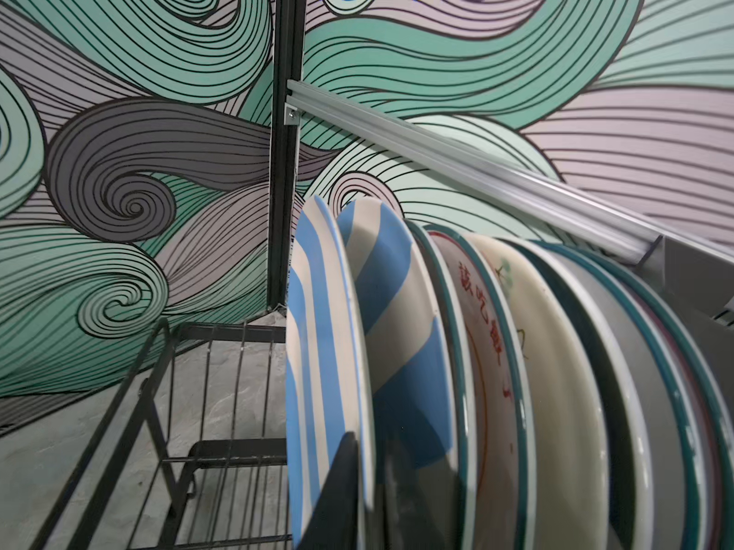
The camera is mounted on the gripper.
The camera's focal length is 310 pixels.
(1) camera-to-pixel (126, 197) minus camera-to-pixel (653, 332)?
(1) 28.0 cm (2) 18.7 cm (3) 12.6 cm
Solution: (1)
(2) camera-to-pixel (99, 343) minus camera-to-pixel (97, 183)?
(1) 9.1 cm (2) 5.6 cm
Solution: (1)
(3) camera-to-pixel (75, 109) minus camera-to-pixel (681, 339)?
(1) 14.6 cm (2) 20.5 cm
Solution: (2)
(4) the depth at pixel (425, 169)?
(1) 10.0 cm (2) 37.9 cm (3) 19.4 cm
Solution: (2)
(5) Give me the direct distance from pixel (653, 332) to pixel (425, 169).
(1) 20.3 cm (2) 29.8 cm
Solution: (2)
